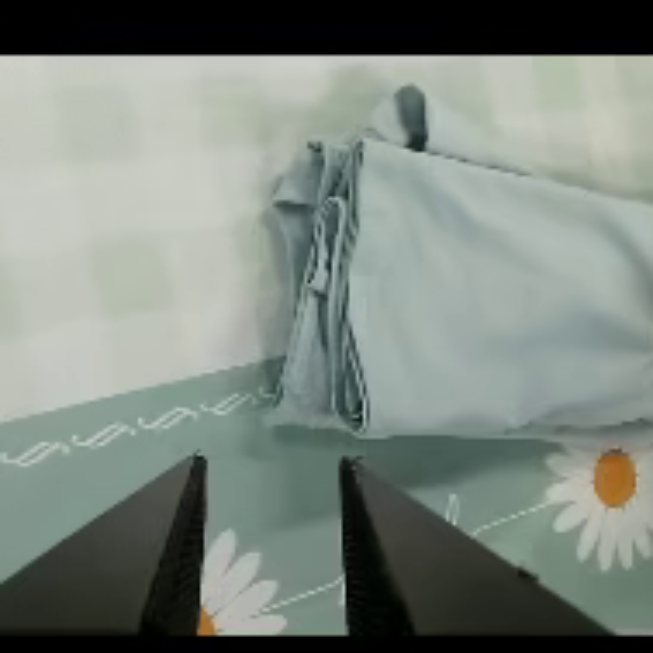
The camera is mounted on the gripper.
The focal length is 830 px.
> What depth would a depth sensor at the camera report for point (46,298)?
~40.0 centimeters
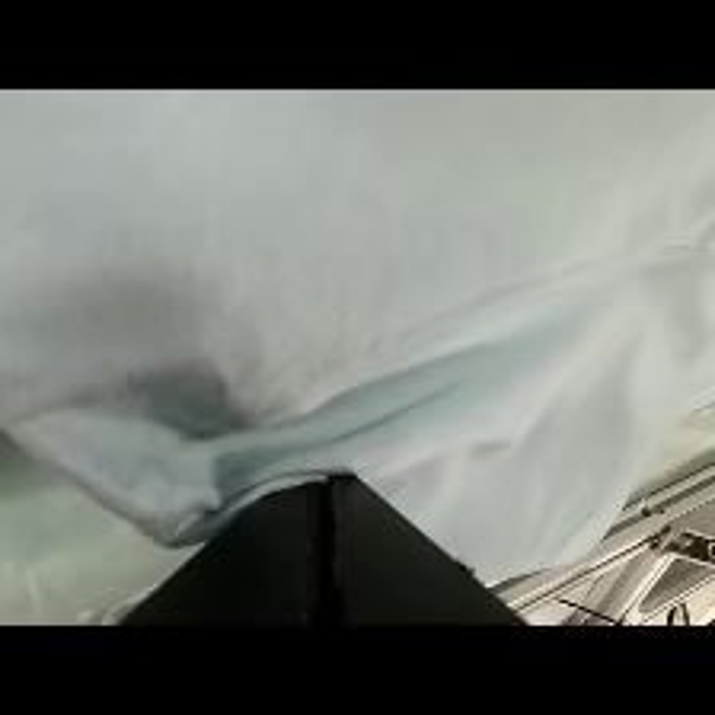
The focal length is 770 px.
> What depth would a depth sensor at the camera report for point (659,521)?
~31.3 centimeters
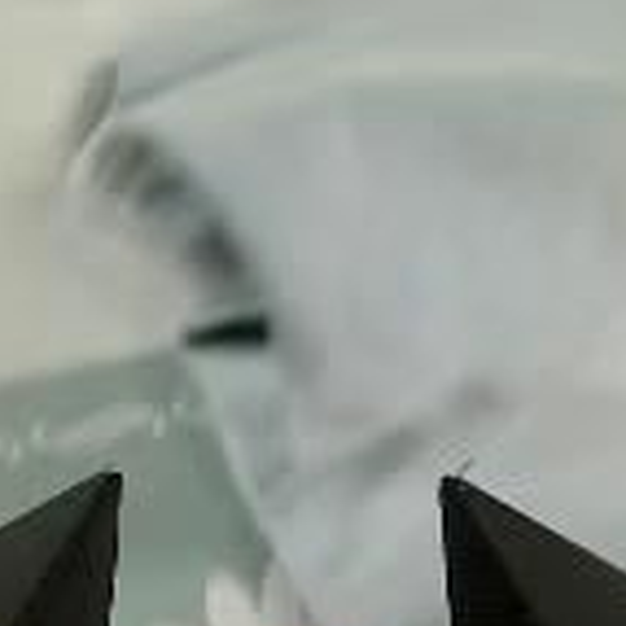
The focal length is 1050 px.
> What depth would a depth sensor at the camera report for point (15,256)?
~22.5 centimeters
